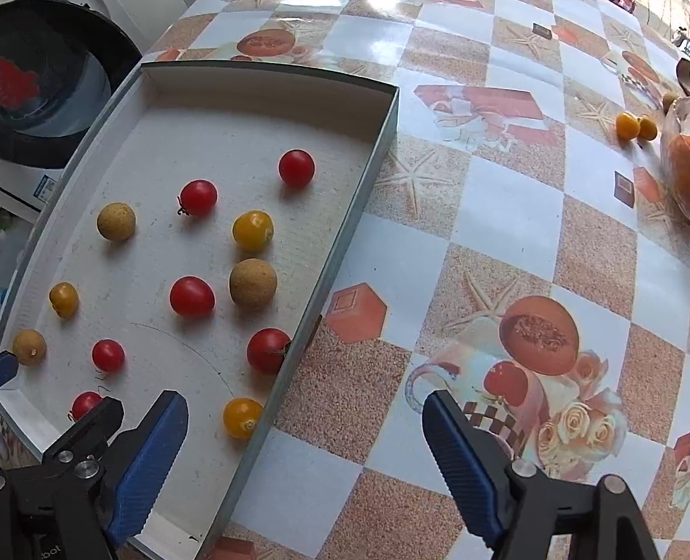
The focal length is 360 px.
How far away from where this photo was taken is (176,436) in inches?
3.78

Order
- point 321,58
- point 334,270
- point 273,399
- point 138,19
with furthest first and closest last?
point 138,19, point 321,58, point 334,270, point 273,399

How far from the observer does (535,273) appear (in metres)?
0.183

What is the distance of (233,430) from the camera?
153mm

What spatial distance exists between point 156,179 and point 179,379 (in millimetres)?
139

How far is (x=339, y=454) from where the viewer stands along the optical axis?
16.5 centimetres

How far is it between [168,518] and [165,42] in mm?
417

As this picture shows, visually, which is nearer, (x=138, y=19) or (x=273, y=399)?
(x=273, y=399)

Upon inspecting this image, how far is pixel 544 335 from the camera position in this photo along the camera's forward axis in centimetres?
17.3

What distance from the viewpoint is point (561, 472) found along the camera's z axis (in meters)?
0.151

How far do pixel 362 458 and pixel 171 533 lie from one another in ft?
0.398

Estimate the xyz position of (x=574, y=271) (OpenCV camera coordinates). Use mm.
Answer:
(137, -7, 181)

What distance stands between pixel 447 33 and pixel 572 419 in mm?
295

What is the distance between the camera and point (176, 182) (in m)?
0.213

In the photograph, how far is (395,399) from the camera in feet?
0.561

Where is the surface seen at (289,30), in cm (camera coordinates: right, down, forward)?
(-4.1, -22.1, 25.5)

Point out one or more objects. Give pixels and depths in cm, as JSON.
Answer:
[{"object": "table", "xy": [430, 266], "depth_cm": 18.8}]

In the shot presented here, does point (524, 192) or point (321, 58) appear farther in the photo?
point (321, 58)
